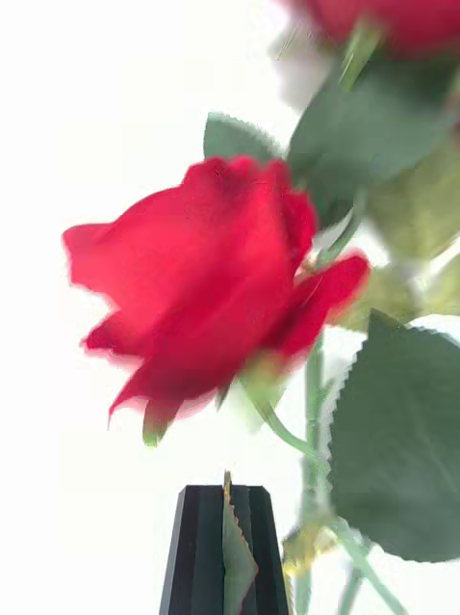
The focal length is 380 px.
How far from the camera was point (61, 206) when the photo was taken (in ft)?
0.513

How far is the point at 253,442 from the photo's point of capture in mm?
174

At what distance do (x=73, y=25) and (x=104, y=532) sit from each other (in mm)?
217

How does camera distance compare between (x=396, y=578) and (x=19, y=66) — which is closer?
(x=19, y=66)

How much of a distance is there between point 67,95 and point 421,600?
291 millimetres

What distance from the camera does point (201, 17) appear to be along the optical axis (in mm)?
160

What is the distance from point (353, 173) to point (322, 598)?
0.646 ft

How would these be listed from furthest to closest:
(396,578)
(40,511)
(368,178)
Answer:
(396,578), (40,511), (368,178)

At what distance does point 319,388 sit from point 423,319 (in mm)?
56

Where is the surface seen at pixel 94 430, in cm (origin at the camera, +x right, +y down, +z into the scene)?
(-5.9, 5.4, 16.4)

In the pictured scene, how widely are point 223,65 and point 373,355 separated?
137mm

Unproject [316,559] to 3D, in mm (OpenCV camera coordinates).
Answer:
(42, 122, 182)

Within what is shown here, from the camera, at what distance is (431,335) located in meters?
0.128

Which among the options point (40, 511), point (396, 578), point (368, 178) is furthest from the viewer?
point (396, 578)

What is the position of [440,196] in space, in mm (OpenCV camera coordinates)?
(88, -47, 157)

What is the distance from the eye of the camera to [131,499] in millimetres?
167

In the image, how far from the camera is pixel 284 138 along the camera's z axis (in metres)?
0.168

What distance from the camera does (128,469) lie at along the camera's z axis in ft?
0.546

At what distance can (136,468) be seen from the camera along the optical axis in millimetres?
167

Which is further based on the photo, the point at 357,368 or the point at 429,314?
the point at 429,314

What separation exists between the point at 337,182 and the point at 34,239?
0.124m

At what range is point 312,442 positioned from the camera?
0.177 metres
